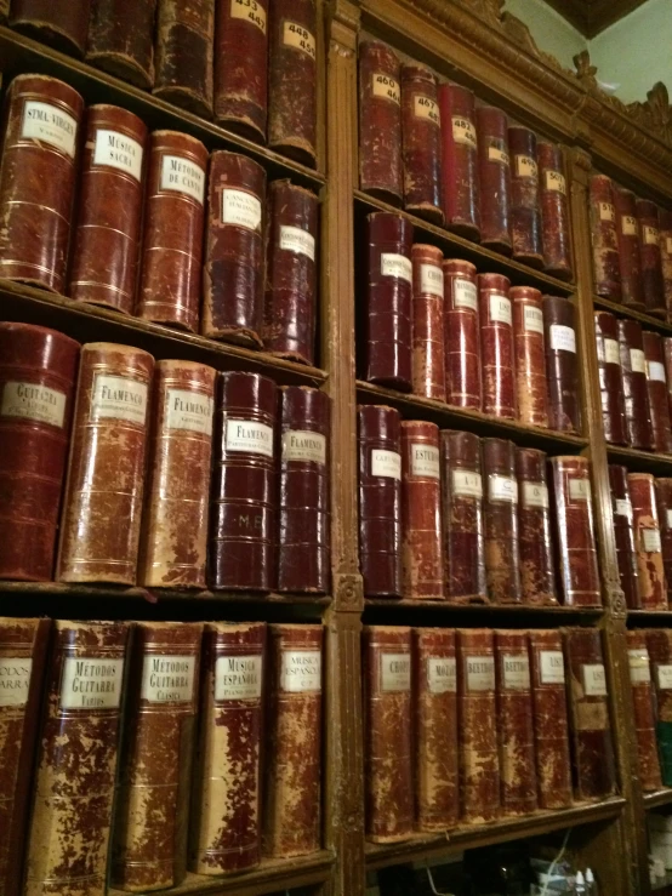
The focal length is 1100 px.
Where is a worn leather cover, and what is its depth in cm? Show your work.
Position in the image: (107, 466)
Opposite edges: (95, 580), (119, 347)
Span in pixels = √((119 − 95)² + (580 − 347)²) = 234 px
Real span ≈ 32.7 cm
Depth = focal length × real span / span in pixels = 1100 × 32.7 / 234 = 153.7 cm
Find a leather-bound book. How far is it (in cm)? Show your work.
Position in the image: (228, 751)
Opposite edges: (221, 872), (235, 622)
Span in pixels = √((235 − 221)² + (872 − 622)²) = 250 px
Real span ≈ 35.4 cm
Depth = focal length × real span / span in pixels = 1100 × 35.4 / 250 = 155.8 cm
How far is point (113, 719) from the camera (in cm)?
145.9
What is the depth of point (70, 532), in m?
1.50
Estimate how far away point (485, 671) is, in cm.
189.2
